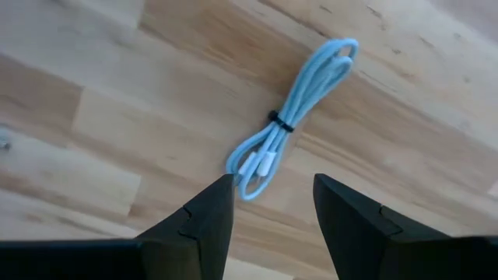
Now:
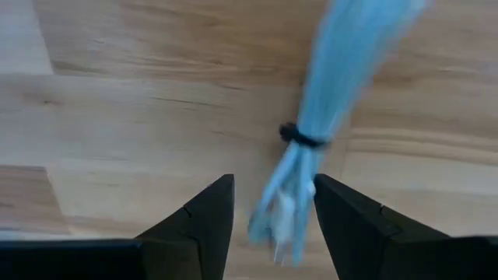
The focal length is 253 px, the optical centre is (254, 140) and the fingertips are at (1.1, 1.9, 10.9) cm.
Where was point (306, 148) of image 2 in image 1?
[280, 129]
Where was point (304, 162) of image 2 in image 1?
[273, 140]
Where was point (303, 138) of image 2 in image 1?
[280, 121]
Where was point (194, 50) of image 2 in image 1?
[233, 53]
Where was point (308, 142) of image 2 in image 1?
[282, 125]
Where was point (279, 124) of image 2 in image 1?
[265, 112]
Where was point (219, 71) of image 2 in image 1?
[243, 71]
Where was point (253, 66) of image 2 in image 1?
[262, 76]
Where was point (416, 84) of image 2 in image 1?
[338, 118]
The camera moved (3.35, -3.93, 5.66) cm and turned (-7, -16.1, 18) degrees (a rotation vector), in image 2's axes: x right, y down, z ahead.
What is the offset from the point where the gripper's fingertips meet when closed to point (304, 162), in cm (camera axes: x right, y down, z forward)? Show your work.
Match in image 1: (273, 140)
Lens distortion: small
With the camera's turn undone = (273, 140) rotated by (7, 16.1, -18) degrees = (341, 90)
Parallax in y = 90 - 162 = -72 px
Pixels from centre = 90 - 140 = -50 px
Depth = (focal length × move down - pixels from centre × move ahead) / parallax = (253 × (-3.93) - (-50) × 5.66) / (-72) = (-994.29 - (-283)) / (-72) = -711.29 / (-72) = 9.9 cm
Right of the camera = (x - centre x) × depth / focal length = (304 - 254) × 9.9 / 253 = 2.0 cm
Down from the camera = (y - centre y) × depth / focal length = (162 - 140) × 9.9 / 253 = 0.9 cm
From the fingertips = (right, down, depth) - fingertips = (2.0, 0.9, 9.9) - (1.1, 1.9, 10.9) = (0.9, -1.0, -1.0) cm
Would closing now pinch that exact spot? maybe
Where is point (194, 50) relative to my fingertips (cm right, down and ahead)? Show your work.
Match in image 1: (233, 53)
Lens distortion: small
With the camera's turn undone = (233, 53) rotated by (7, 16.1, -18) degrees = (272, 17)
Parallax in x = 272 - 194 = 78 px
Pixels from centre = 272 - 254 = 18 px
Depth = (focal length × move right - pixels from centre × move ahead) / parallax = (253 × 3.35 - 18 × 5.66) / 78 = (847.55 - 101.88) / 78 = 745.67 / 78 = 9.6 cm
Right of the camera = (x - centre x) × depth / focal length = (194 - 254) × 9.6 / 253 = -2.3 cm
Down from the camera = (y - centre y) × depth / focal length = (50 - 140) × 9.6 / 253 = -3.4 cm
From the fingertips = (right, down, depth) - fingertips = (-2.3, -3.4, 9.6) - (1.1, 1.9, 10.9) = (-3.4, -5.3, -1.3) cm
Would closing now pinch that exact spot? no
